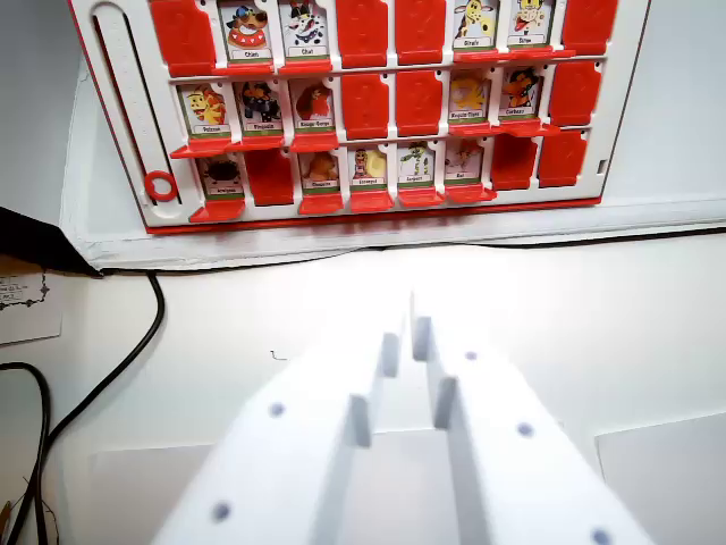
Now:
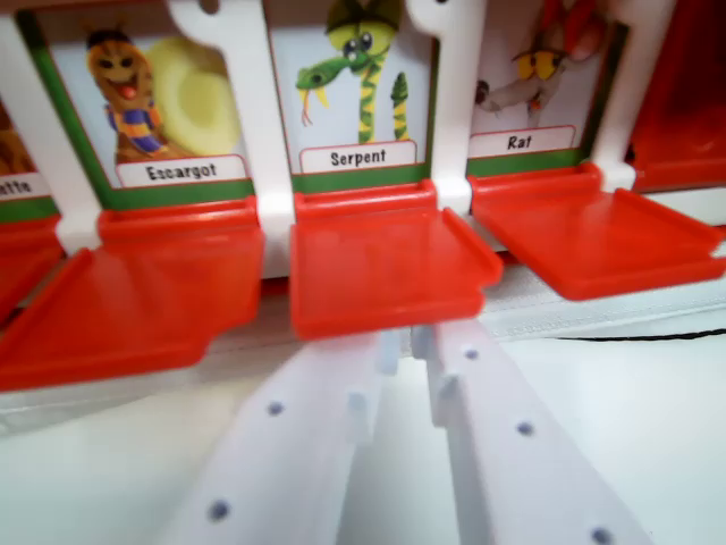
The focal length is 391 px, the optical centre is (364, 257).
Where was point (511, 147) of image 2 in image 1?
[457, 176]
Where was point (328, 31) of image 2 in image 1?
[409, 148]
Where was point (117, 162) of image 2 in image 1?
[353, 178]
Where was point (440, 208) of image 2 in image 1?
[436, 192]
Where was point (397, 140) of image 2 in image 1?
[425, 174]
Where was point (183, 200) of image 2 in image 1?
[368, 188]
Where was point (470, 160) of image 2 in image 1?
[445, 180]
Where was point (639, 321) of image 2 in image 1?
[507, 236]
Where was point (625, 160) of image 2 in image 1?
[489, 180]
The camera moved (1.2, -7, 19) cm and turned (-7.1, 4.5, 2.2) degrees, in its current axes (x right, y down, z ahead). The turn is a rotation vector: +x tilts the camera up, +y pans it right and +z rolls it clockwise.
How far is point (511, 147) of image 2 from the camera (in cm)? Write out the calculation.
Match in image 1: (457, 176)
Lens distortion: small
With the camera's turn undone = (457, 176) rotated by (7.1, -4.5, -2.2) degrees = (424, 122)
Shift in x = 424 - 511 = -87 px
Pixels from centre = 424 - 364 = 60 px
Depth = (focal length * move right - pixels from centre * move ahead) / shift = (391 * 1.2 - 60 * 19) / (-87) = (469.2 - 1140) / (-87) = -670.8 / (-87) = 7.7 cm
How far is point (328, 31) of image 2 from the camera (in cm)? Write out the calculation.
Match in image 1: (409, 148)
Lens distortion: small
With the camera's turn undone = (409, 148) rotated by (7.1, -4.5, -2.2) degrees = (374, 93)
Shift in y = 93 - 31 = 62 px
Pixels from centre = 93 - 257 = -164 px
Depth = (focal length * move down - pixels from centre * move ahead) / shift = (391 * (-7) - (-164) * 19) / 62 = (-2737 - (-3116)) / 62 = 379 / 62 = 6.1 cm
